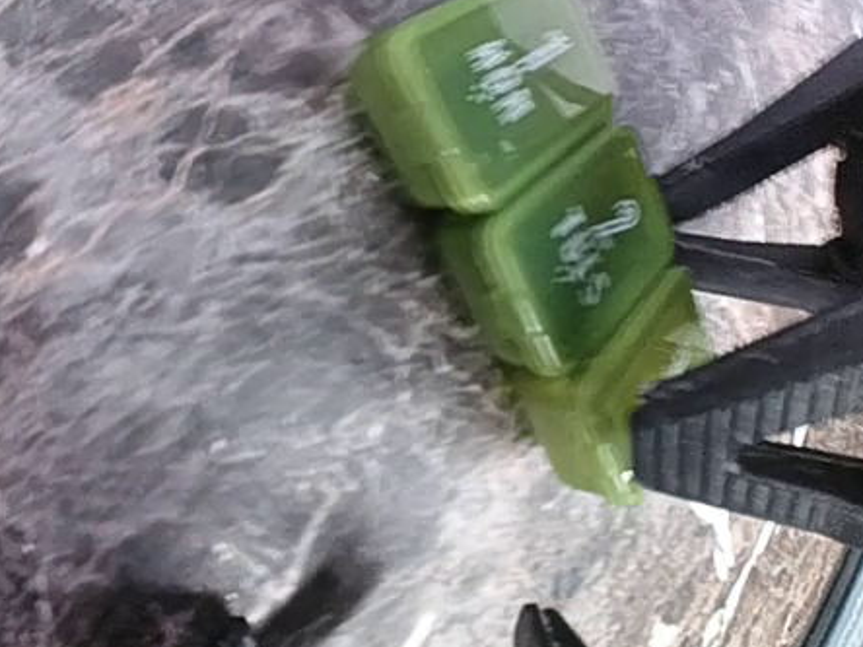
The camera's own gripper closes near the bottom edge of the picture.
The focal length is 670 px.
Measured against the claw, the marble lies left.
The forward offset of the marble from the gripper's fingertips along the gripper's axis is 12 mm.
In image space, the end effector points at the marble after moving up.
